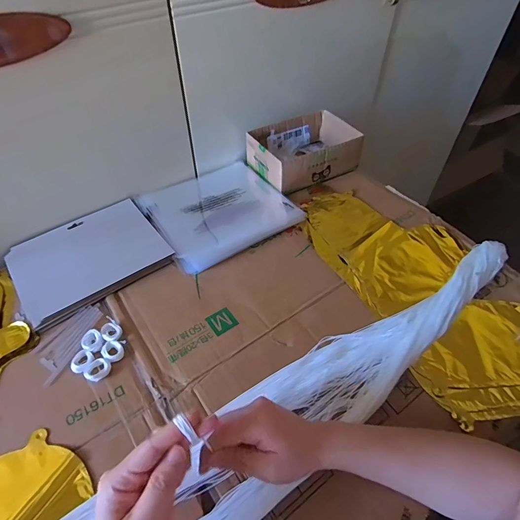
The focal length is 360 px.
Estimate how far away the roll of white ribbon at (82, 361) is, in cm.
42.6
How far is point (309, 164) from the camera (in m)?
0.635
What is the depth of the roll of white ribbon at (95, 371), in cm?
41.7
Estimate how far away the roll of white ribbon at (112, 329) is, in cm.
45.3
